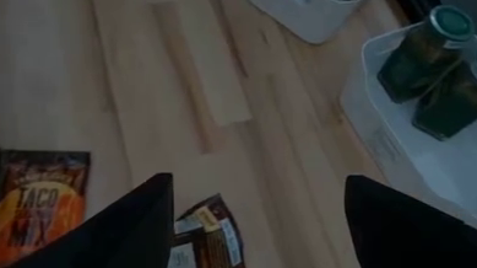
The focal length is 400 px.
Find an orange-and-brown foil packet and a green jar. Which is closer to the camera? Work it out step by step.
Orange-and-brown foil packet: at (37, 210), depth ≈ 34.4 cm
Green jar: at (424, 57), depth ≈ 39.1 cm
Comparison: 34.4 < 39.1
Answer: orange-and-brown foil packet
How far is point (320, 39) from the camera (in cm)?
47.4
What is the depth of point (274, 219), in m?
0.380
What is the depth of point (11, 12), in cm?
44.8
